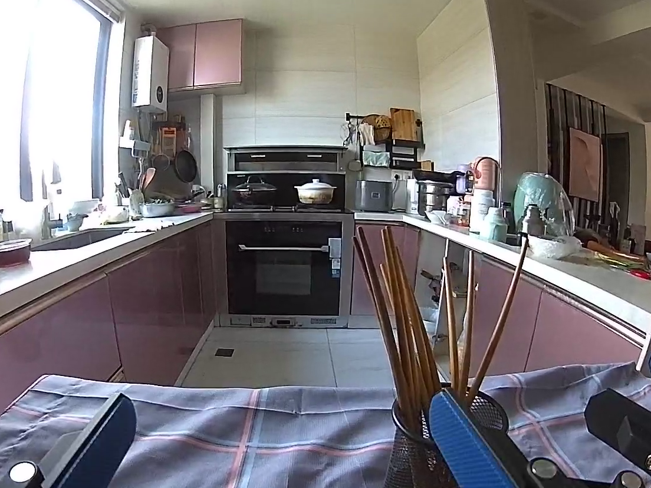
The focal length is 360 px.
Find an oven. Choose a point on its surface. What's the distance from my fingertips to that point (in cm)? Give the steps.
Where the fingertips would meet: pixel (282, 385), depth ≈ 13.1 cm
Oven: pixel (287, 261), depth ≈ 237.5 cm
Ahead = object depth − fingertip depth = 237.5 − 13.1 = 224.4 cm
Right of the fingertips ≈ 3.1 cm
Down from the fingertips ≈ -22.3 cm
Straight-line distance = √(ahead² + right² + down²) = √(224.4² + 3.1² + (-22.3)²) = 225.5 cm
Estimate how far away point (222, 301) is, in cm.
247.0
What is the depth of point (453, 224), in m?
1.710
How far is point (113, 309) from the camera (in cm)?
101.4
